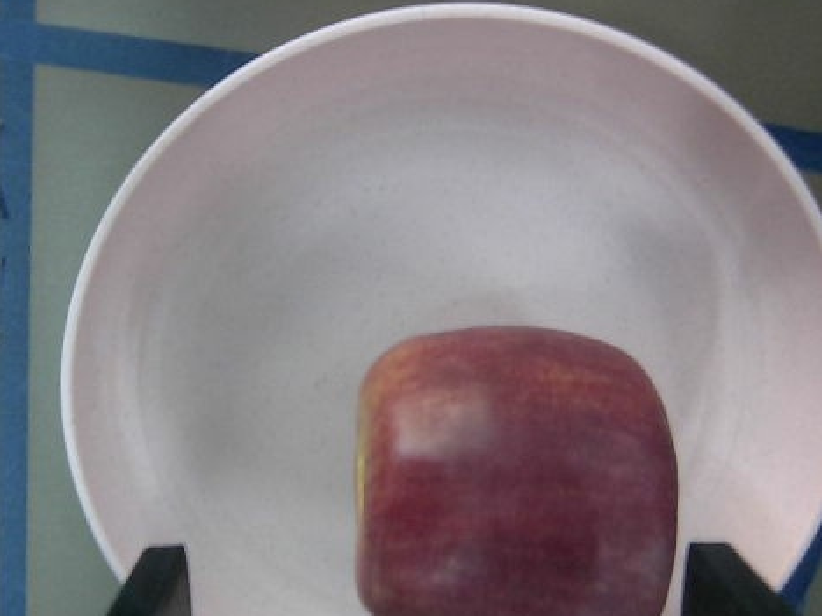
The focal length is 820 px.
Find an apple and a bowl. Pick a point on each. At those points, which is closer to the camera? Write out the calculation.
Apple: at (519, 458), depth ≈ 15.6 cm
Bowl: at (436, 165), depth ≈ 20.5 cm
Depths: 15.6 < 20.5
Closer to the camera: apple
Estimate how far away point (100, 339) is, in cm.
20.5
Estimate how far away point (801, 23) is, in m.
0.198
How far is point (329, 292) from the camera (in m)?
0.217
